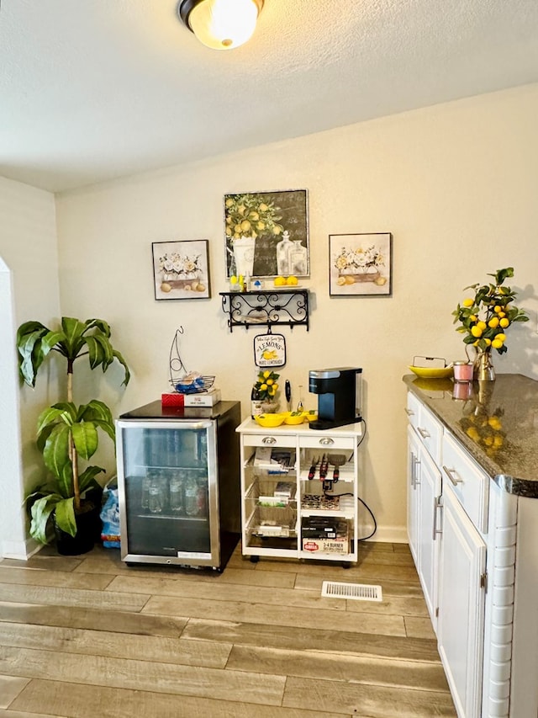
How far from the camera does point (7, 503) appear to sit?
2.84 m

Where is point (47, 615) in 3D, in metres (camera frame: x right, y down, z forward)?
(-1.07, 1.24, 2.27)

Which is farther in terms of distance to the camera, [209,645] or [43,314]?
[43,314]

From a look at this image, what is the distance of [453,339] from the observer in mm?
2789

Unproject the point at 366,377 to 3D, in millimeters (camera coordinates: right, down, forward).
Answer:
(598, 114, 2898)

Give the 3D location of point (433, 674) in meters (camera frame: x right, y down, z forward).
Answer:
(0.64, 1.22, 1.83)

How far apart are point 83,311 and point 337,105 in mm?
2035

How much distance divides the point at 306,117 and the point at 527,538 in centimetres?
230

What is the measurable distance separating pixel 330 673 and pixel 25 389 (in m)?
2.24

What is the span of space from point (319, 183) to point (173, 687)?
263 centimetres

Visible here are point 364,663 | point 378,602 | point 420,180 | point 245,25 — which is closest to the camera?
point 245,25

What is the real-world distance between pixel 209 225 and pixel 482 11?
1.76 m

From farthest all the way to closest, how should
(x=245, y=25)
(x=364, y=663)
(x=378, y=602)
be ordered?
1. (x=378, y=602)
2. (x=364, y=663)
3. (x=245, y=25)

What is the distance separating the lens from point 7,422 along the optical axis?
2.80 meters

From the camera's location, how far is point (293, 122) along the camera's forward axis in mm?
2607

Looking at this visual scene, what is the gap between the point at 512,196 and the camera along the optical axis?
267cm

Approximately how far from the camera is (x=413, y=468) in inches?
99.6

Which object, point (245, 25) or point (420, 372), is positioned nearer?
point (245, 25)

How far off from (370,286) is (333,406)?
0.76m

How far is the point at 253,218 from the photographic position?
2.93 metres

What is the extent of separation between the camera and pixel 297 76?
2.08 m

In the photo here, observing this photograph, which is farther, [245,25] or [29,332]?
[29,332]

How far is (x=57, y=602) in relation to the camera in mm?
2379
